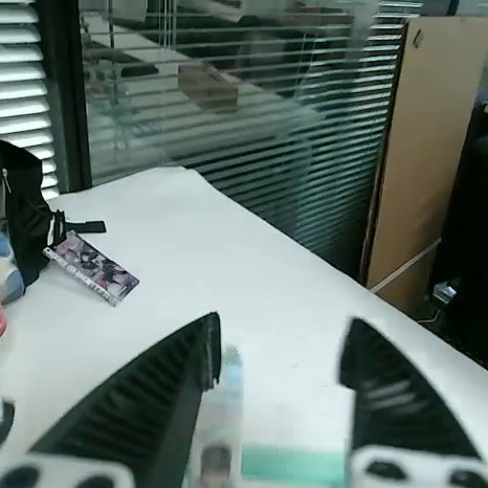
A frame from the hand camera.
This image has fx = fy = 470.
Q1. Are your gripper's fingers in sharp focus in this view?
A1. No, the gripper's fingers look somewhat blurry.

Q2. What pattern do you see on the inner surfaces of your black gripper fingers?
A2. They have a pattern of parallel ridges.

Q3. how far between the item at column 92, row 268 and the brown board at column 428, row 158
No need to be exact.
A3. Approximately 90 centimeters

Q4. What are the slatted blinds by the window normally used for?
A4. They are normally used to control light and give privacy.

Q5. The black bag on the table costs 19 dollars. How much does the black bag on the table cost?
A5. The black bag costs 19 dollars.

